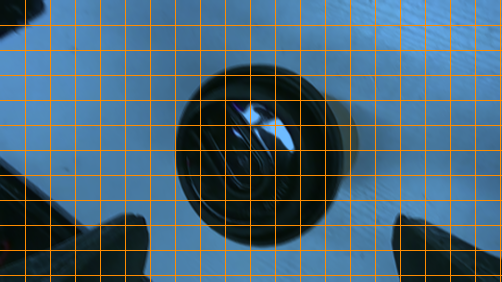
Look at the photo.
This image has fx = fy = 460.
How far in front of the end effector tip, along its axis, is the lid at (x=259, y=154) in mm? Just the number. 48
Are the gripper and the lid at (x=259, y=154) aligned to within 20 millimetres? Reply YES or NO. NO.
